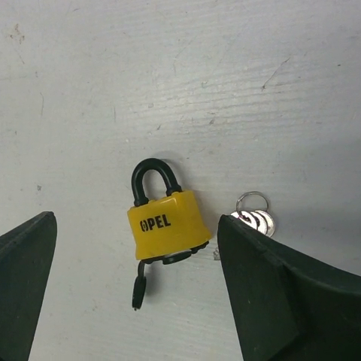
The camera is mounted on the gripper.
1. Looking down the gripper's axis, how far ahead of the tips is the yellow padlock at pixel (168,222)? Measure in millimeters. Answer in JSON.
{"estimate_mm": 27}
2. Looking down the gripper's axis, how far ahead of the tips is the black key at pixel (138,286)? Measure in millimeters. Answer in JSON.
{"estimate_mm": 7}
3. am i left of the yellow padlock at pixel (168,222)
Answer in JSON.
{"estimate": true}
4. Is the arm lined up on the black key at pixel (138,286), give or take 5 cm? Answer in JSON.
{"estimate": false}
